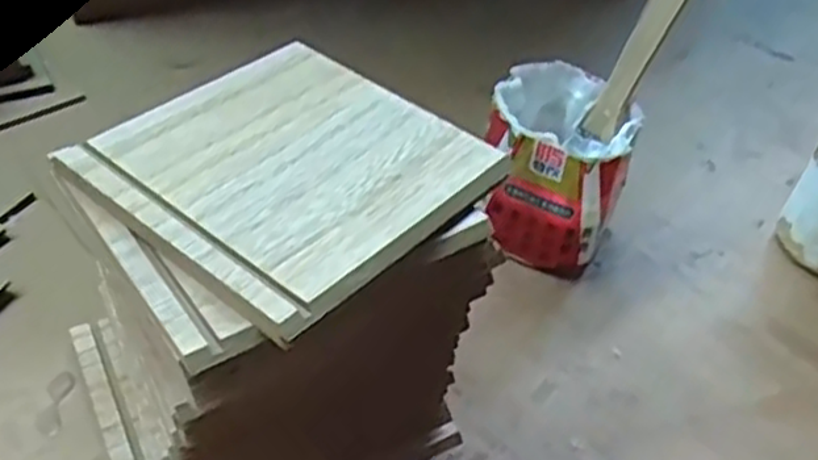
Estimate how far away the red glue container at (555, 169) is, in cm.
43.3
